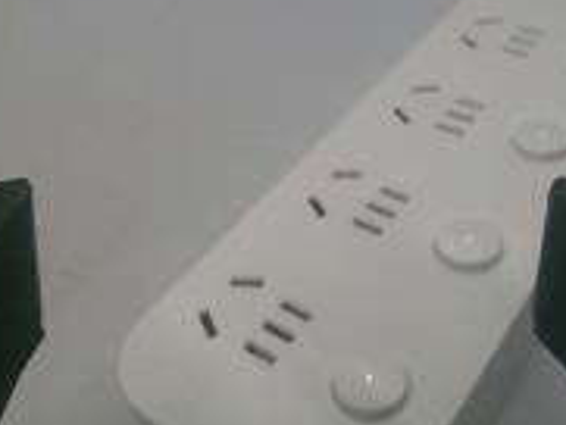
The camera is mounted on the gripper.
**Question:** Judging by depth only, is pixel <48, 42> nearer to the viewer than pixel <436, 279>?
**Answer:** no

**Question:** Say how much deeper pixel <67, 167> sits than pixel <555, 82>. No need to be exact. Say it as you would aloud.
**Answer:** four centimetres

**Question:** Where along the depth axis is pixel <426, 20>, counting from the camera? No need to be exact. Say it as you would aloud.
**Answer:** twenty-nine centimetres

